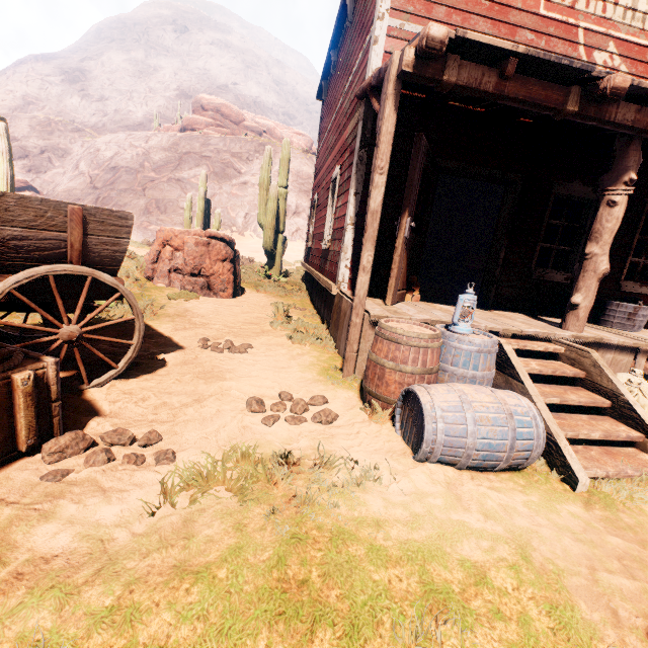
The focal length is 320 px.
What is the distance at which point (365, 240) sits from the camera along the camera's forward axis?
12.1 ft

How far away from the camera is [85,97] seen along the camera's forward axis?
64250 millimetres

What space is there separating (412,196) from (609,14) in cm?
486

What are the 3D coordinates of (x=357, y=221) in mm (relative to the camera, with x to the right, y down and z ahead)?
(570, -1727, 5445)

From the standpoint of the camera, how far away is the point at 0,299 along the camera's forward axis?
93.6 inches

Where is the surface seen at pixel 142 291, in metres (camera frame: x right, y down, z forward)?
(-3.70, -0.67, 6.60)

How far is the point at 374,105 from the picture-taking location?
395cm

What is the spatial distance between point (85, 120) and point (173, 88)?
17743 mm

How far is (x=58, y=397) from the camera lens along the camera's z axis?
84.0 inches

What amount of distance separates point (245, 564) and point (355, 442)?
138 cm

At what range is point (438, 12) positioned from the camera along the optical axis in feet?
16.0

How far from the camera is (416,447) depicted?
2.59 m

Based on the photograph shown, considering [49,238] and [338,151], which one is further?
[338,151]

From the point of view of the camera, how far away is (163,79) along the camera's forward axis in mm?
66688

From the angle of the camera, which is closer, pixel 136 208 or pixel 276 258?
pixel 276 258

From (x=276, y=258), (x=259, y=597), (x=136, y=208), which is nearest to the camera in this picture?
(x=259, y=597)

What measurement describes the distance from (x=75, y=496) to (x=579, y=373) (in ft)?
15.6

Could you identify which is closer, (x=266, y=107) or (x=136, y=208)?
(x=136, y=208)

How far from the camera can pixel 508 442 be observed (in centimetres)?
246

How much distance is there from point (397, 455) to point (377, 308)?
2.05 metres

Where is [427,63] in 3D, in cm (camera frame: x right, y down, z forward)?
(101, -254, 316)

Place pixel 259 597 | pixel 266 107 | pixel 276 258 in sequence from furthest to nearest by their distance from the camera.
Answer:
1. pixel 266 107
2. pixel 276 258
3. pixel 259 597

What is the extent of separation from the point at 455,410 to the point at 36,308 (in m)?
3.35
